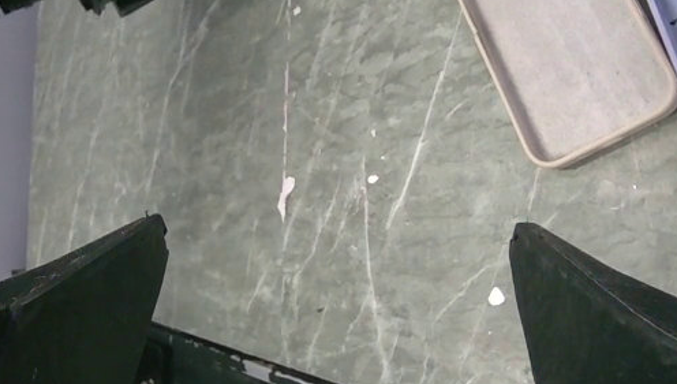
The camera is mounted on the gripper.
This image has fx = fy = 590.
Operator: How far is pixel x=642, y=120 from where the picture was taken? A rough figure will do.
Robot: about 10 inches
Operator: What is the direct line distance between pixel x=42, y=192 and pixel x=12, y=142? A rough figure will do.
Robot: about 4 inches
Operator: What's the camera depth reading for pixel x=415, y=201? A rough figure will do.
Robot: about 14 inches
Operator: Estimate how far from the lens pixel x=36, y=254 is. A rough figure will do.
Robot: about 30 inches
